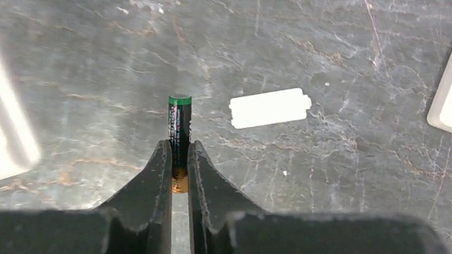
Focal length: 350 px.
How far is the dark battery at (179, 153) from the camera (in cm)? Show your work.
Physical size ≈ 4.0 cm
Edges: (179, 95), (179, 192)
Apparent size = 192 - 95 = 97 px
Distance = focal length · physical size / apparent size = 350 · 4.0 / 97 = 14.4 cm
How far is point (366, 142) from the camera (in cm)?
26.1
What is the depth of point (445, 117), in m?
0.24
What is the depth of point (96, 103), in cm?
29.8
